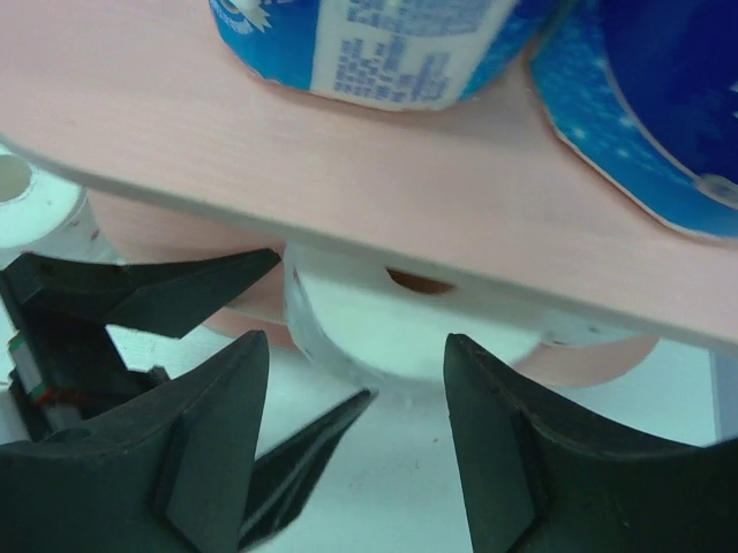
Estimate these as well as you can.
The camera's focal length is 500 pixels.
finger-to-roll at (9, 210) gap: 33.9 cm
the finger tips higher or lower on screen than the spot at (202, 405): higher
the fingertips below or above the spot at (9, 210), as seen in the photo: below
